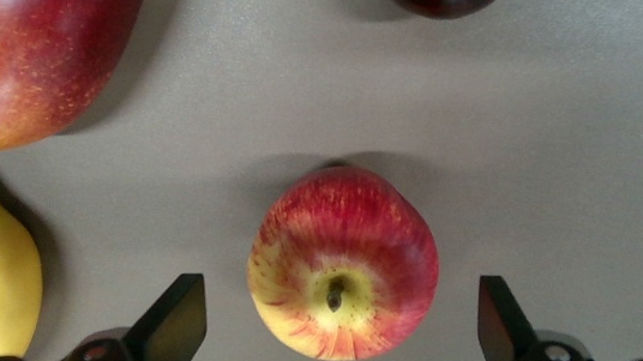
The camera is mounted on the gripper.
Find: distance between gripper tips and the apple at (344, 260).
1.4 centimetres.
